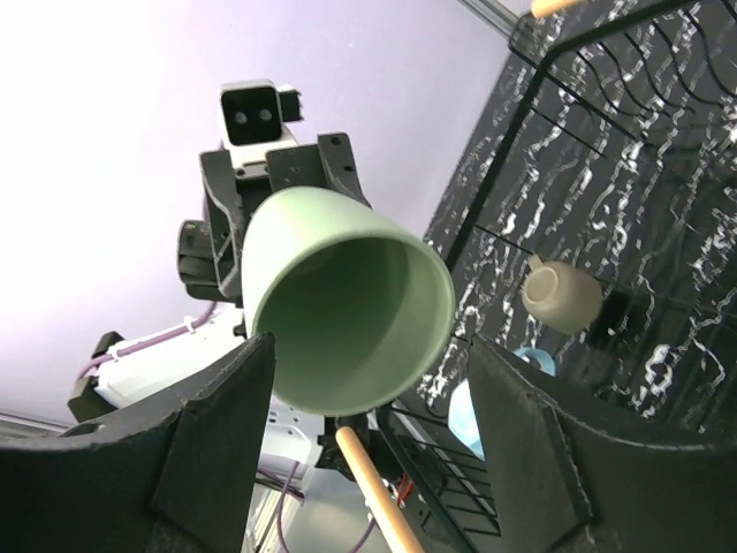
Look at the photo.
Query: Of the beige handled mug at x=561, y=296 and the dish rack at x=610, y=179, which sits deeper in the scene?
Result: The dish rack is further.
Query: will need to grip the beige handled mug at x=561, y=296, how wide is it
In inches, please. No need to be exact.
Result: It's about 3 in across.
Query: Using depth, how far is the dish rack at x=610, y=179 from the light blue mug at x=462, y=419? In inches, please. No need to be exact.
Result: Roughly 13 in in a straight line.
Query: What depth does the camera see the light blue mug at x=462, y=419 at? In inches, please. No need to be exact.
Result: It's about 15 in away.
